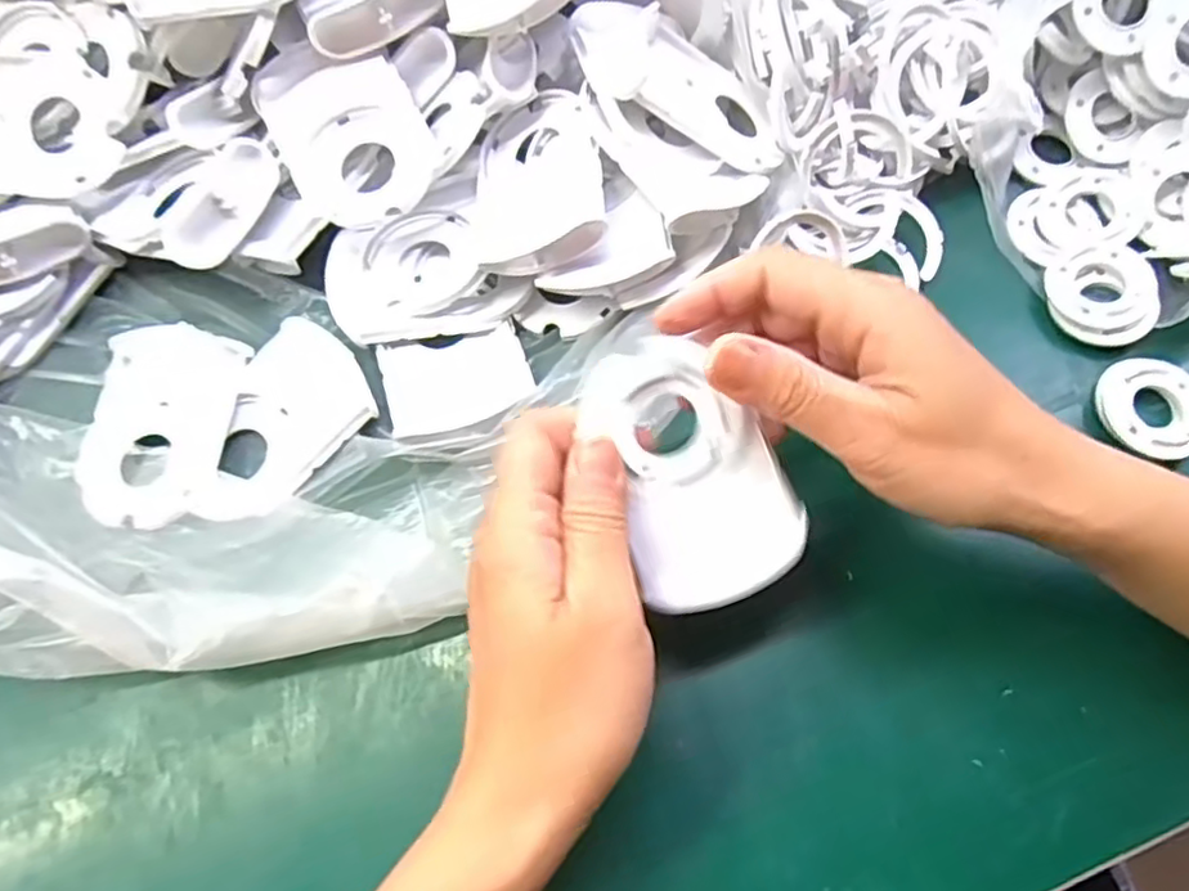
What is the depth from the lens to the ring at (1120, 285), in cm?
34.5
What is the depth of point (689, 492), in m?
0.247
